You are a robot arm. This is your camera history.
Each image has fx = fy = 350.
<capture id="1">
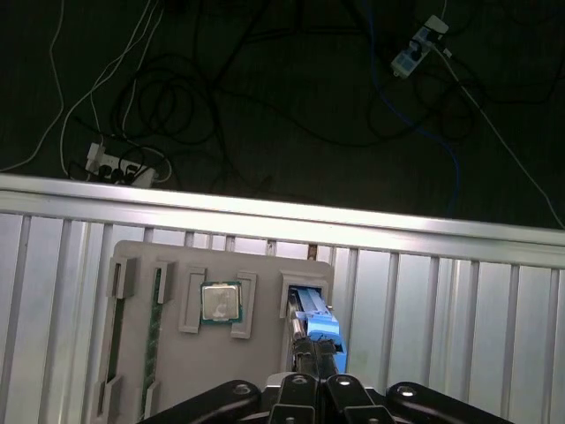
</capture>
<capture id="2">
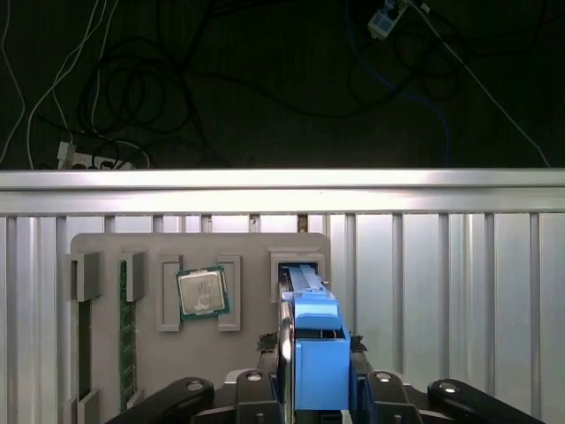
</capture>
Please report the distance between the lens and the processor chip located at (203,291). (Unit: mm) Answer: About 267 mm.
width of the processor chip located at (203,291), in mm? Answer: 35 mm wide.
